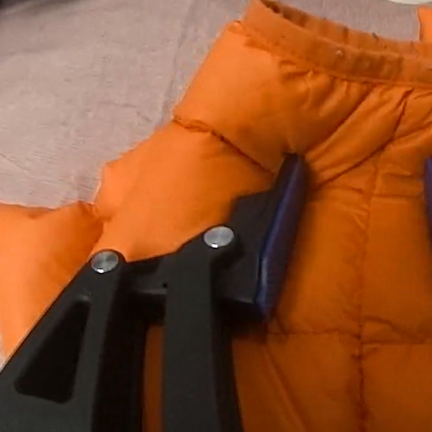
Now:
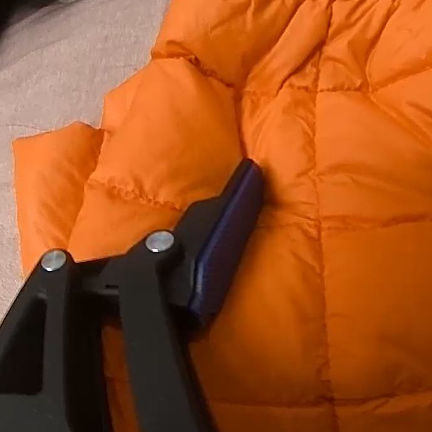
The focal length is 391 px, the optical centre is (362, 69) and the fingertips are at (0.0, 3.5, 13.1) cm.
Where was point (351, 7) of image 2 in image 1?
[429, 103]
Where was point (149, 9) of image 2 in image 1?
[163, 30]
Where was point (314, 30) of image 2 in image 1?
[375, 126]
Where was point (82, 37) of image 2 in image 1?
[79, 50]
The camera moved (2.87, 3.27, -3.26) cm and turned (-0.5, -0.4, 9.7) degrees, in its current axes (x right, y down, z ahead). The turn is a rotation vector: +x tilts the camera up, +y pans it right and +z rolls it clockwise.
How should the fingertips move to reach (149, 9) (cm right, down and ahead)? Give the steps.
Same point in image 1: (163, 30)
Lens distortion: too large to triangulate
Depth ≈ 21.0 cm
Right of the camera ≈ -12.9 cm
Down from the camera ≈ -3.7 cm
From the fingertips = (right, down, depth) - fingertips = (-12.9, -3.7, 21.0) - (0.0, 3.5, 13.1) = (-12.9, -7.2, 7.9) cm
If I closed now, would that point be between the fingertips? no
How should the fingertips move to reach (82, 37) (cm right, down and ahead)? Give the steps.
Same point in image 1: (79, 50)
Lens distortion: too large to triangulate
Depth ≈ 19.2 cm
Right of the camera ≈ -17.0 cm
Down from the camera ≈ -2.0 cm
From the fingertips = (right, down, depth) - fingertips = (-17.0, -2.0, 19.2) - (0.0, 3.5, 13.1) = (-17.0, -5.5, 6.1) cm
If I closed now, would that point be between the fingertips? no
